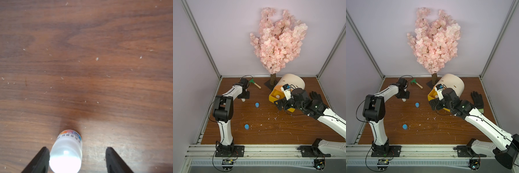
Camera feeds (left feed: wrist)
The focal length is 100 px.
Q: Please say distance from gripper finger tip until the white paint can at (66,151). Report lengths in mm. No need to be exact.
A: My estimate: 12 mm.
